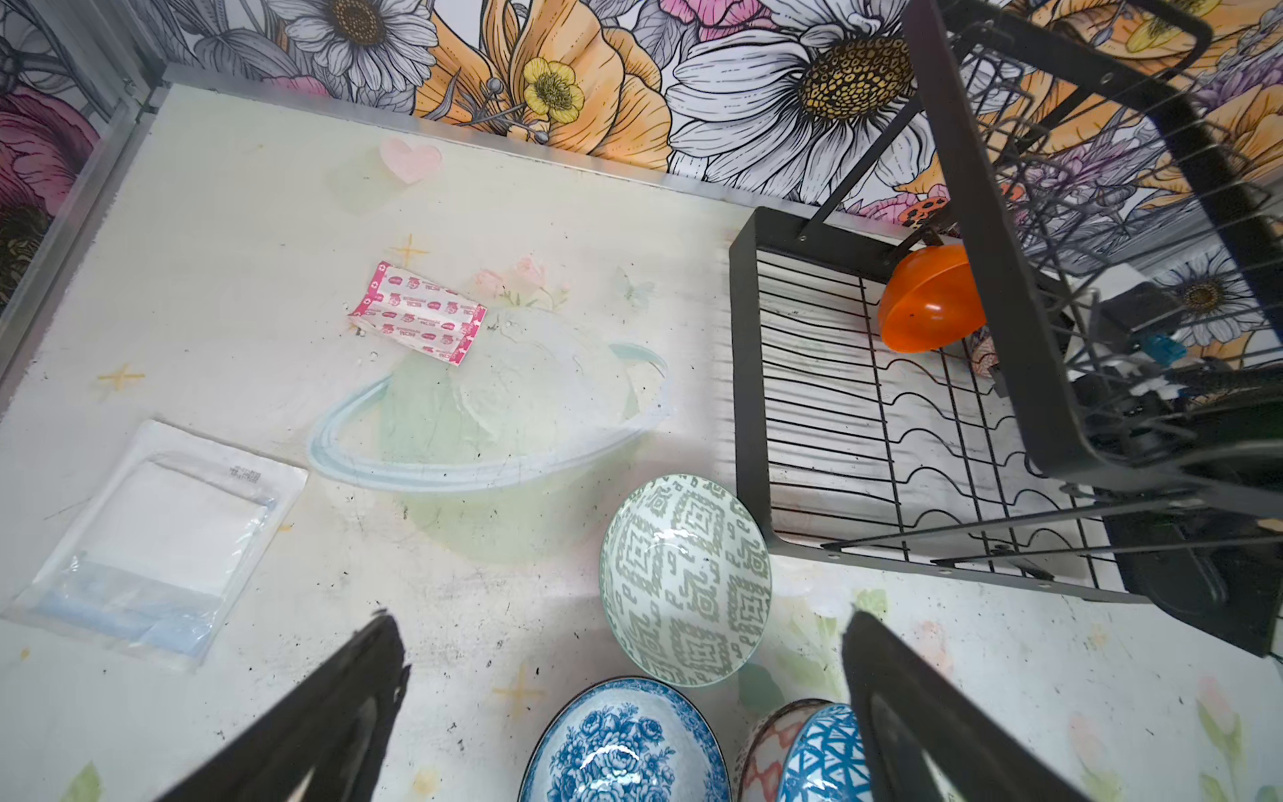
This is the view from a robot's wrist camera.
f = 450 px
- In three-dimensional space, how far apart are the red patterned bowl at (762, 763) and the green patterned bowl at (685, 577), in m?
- Around 0.112 m
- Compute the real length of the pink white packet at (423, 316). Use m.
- Around 0.089 m
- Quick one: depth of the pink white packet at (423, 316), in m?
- Around 0.361 m
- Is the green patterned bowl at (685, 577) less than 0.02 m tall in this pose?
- No
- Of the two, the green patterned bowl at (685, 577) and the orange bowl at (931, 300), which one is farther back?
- The orange bowl
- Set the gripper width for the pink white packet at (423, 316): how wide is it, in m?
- Around 0.054 m
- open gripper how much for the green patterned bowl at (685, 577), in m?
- Around 0.119 m
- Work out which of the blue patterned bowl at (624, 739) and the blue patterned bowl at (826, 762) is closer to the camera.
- The blue patterned bowl at (826, 762)
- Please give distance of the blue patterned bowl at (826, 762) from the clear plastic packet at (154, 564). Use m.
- Around 0.393 m
